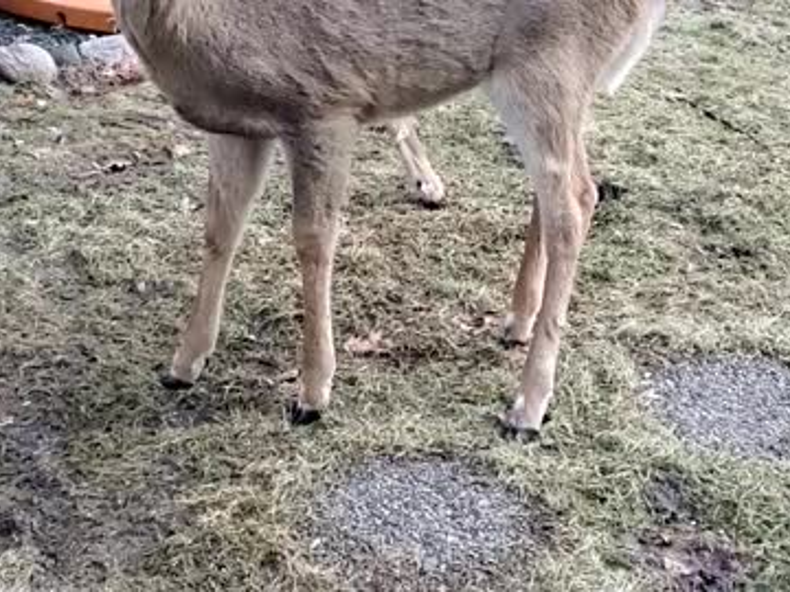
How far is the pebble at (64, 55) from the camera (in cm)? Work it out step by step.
Opposite edges: (52, 55), (79, 55)
Actual span ~ 13.4 cm
Apparent span = 79 - 52 = 27 px
Focal length ~ 1420 px
Distance from the camera = focal length * actual span / apparent span = 1420 * 13.4 / 27 = 704.7 cm
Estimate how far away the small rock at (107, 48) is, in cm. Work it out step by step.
Opposite edges: (79, 54), (131, 48)
Actual span ~ 25.5 cm
Apparent span = sqrt((131 - 79)**2 + (54 - 48)**2) = 52 px
Distance from the camera = focal length * actual span / apparent span = 1420 * 25.5 / 52 = 696.3 cm
